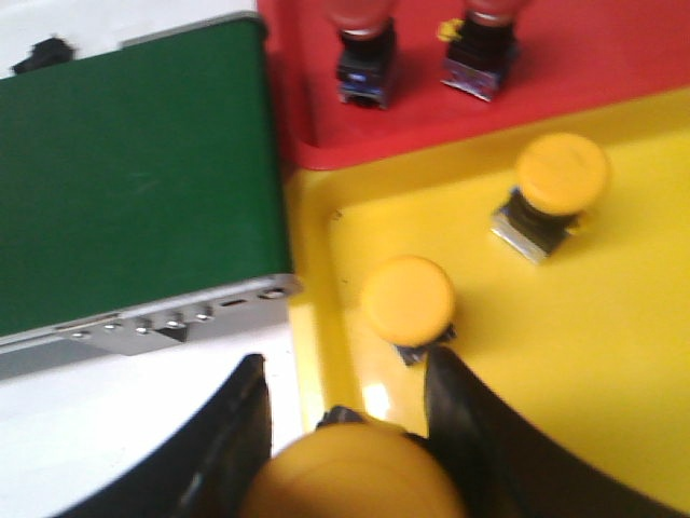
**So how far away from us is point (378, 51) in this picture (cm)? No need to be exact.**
29 centimeters.

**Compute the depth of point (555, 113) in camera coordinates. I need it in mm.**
About 284 millimeters.

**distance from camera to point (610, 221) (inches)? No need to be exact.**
11 inches or so.

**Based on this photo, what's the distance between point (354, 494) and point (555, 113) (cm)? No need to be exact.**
Best guess: 26 centimeters.

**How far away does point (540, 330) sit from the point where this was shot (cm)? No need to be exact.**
The camera is 28 centimeters from point (540, 330).

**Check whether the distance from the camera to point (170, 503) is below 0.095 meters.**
Yes

